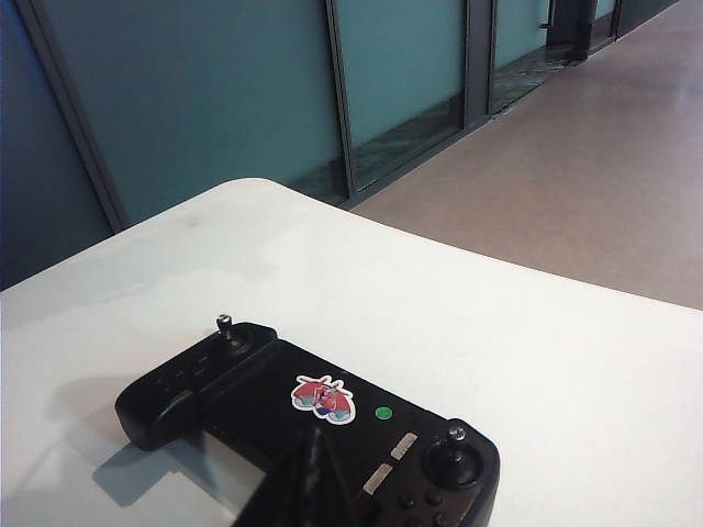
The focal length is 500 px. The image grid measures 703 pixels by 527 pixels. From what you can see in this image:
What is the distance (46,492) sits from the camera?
0.302m

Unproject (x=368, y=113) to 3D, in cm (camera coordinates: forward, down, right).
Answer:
(221.2, -65.7, 4.7)

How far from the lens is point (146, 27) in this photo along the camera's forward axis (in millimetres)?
1340

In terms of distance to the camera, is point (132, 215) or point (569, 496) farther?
point (132, 215)

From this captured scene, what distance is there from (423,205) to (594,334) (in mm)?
1875

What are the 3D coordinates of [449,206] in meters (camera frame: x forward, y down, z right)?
(2.183, -0.241, 0.402)

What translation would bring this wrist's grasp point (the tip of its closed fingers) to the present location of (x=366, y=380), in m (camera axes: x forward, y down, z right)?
(0.224, 0.039, 0.014)

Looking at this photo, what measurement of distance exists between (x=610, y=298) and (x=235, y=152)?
1488 mm

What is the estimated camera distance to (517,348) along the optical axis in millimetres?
365

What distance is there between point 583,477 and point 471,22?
9.031ft

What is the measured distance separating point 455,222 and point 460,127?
1.014 metres

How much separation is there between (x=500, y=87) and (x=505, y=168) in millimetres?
966

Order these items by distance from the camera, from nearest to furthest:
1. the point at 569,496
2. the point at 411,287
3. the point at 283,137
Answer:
1. the point at 569,496
2. the point at 411,287
3. the point at 283,137

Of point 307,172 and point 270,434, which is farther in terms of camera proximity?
point 307,172

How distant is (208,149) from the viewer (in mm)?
1605

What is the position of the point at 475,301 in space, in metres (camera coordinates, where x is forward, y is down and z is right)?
(0.413, 0.033, 0.097)

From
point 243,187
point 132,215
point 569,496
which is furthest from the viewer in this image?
point 132,215

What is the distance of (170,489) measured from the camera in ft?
0.974

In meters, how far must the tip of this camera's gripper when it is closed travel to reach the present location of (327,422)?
0.203

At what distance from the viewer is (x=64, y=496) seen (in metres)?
0.298

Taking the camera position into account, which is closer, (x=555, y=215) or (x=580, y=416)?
(x=580, y=416)

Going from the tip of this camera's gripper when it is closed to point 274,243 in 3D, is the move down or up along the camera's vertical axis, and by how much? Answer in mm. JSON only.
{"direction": "up", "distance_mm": 57}

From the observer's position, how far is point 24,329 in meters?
0.438

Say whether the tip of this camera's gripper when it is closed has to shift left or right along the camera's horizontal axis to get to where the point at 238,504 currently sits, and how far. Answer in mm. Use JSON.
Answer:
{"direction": "left", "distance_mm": 58}

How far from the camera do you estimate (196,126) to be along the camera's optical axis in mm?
1547

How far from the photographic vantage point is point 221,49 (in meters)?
1.537

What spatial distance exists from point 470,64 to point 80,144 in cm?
211.3
